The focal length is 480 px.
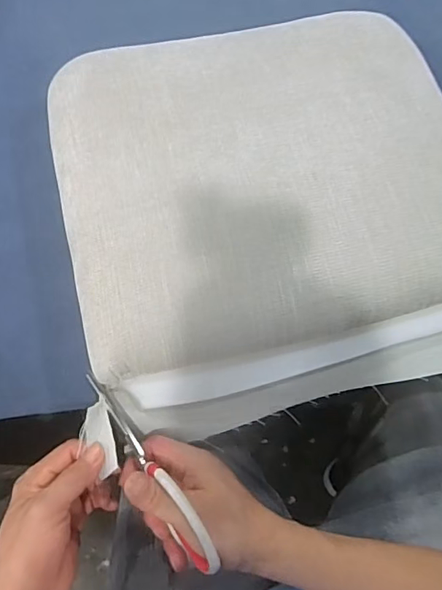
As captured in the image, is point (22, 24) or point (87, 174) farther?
point (22, 24)

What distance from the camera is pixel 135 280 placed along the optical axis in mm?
437

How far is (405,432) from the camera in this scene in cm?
58.5

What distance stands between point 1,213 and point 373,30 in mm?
475

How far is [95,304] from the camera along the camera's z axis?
0.44m

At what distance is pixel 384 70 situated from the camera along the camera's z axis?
530 mm

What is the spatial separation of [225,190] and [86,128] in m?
0.16

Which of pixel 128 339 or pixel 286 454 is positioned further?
pixel 286 454

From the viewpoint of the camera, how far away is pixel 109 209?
0.46m

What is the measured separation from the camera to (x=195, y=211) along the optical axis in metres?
0.46

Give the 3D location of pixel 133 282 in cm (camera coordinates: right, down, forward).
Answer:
(-8.1, -1.3, 43.6)

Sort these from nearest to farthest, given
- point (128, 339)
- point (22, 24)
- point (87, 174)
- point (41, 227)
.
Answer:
1. point (128, 339)
2. point (87, 174)
3. point (41, 227)
4. point (22, 24)

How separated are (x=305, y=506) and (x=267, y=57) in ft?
3.08

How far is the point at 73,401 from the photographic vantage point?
0.47 metres

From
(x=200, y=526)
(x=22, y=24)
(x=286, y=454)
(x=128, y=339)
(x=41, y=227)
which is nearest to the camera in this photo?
(x=200, y=526)

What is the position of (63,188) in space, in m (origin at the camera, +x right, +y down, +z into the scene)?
(-0.162, -0.110, 0.482)

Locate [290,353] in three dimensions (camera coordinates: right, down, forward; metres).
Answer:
(0.067, 0.056, 0.468)

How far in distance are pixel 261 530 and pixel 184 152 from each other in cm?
35.6

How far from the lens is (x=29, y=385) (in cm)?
47.6

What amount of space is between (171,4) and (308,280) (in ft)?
1.56

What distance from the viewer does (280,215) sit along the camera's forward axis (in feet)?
1.54

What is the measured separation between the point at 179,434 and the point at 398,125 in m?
0.39
